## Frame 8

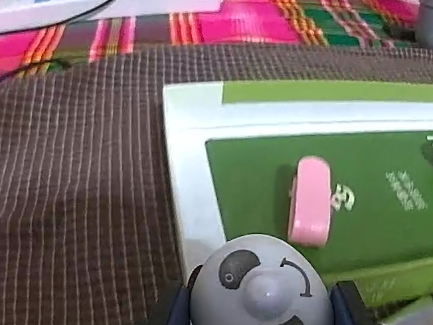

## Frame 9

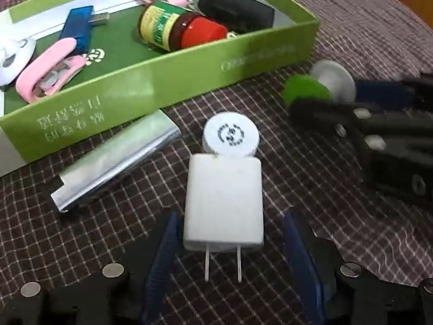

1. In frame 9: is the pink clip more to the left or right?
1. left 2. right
1
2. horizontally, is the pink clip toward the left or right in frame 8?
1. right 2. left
1
